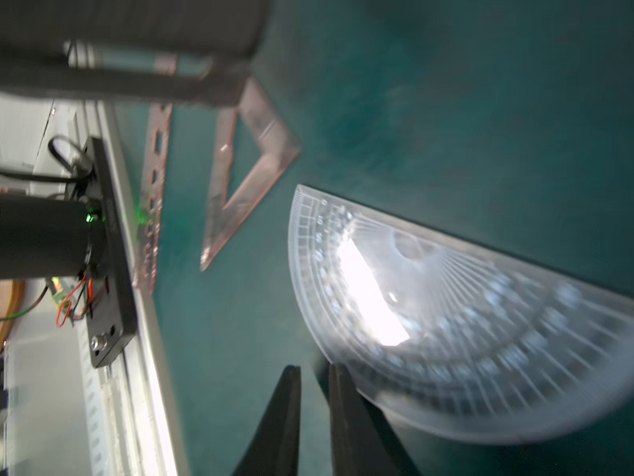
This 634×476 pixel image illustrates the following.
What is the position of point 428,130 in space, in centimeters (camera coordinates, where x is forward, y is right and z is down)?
(9.0, 3.7, -3.4)

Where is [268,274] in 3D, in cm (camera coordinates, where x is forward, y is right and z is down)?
(12.9, -2.4, 1.6)

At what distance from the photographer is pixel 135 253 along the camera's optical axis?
0.207m

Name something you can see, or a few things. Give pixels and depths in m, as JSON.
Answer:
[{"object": "protractor", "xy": [476, 330], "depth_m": 0.084}]

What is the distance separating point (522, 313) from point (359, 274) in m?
0.050

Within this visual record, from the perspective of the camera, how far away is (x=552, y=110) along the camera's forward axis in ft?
0.245

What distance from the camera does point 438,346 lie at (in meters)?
0.089

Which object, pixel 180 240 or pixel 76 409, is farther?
pixel 76 409

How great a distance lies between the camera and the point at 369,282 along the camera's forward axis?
0.336ft

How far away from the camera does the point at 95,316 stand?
0.696 ft

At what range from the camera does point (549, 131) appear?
7.5 cm

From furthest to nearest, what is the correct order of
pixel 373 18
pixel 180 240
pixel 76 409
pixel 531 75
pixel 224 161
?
1. pixel 76 409
2. pixel 180 240
3. pixel 224 161
4. pixel 373 18
5. pixel 531 75

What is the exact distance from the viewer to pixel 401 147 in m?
0.095

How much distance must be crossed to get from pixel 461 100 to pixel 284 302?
0.324 ft

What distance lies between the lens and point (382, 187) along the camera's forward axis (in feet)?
0.326

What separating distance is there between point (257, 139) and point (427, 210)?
0.090 metres

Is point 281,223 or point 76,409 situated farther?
point 76,409

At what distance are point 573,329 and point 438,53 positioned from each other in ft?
0.277
